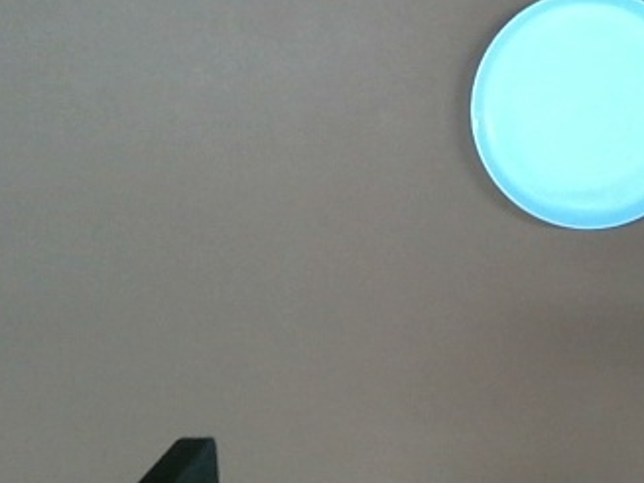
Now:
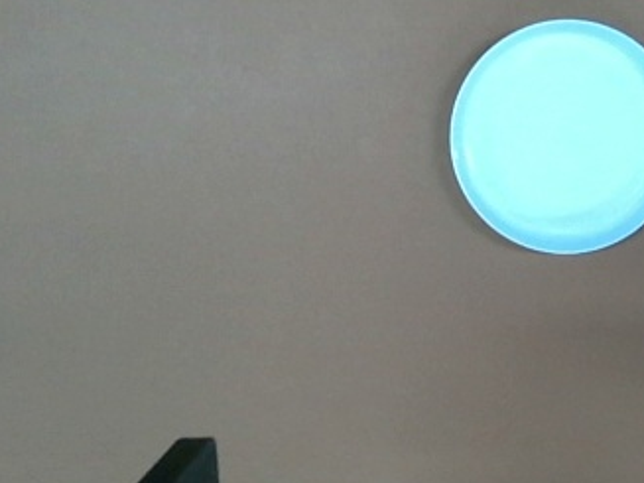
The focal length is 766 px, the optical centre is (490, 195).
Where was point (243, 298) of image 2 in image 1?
[260, 270]
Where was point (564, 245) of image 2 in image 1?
[586, 220]
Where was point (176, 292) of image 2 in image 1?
[192, 264]
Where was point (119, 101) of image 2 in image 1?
[135, 69]
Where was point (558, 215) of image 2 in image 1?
[580, 190]
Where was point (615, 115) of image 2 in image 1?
[640, 88]
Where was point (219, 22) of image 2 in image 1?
out of view
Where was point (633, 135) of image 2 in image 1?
out of view
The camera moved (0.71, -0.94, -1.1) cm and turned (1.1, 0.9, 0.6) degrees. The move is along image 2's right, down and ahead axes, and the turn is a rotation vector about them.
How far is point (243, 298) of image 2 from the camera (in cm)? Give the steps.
In image 1: (260, 270)
Lens distortion: small
Without the rotation = (260, 270) rotated by (-1.1, -0.9, -0.6) degrees = (247, 288)
Shift in y = 288 − 298 = -10 px
Pixels from centre = 288 − 195 = 93 px
Depth = (focal length × move down − pixels from centre × move ahead) / shift = (766 × (-0.94) − 93 × (-1.1)) / (-10) = (-720.04 − (-102.3)) / (-10) = -617.74 / (-10) = 61.8 cm
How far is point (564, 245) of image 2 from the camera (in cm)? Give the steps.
In image 1: (586, 220)
Lens distortion: small
Without the rotation = (586, 220) rotated by (-1.1, -0.9, -0.6) degrees = (574, 234)
Shift in y = 234 − 245 = -11 px
Pixels from centre = 234 − 195 = 39 px
Depth = (focal length × move down − pixels from centre × move ahead) / shift = (766 × (-0.94) − 39 × (-1.1)) / (-11) = (-720.04 − (-42.9)) / (-11) = -677.14 / (-11) = 61.6 cm
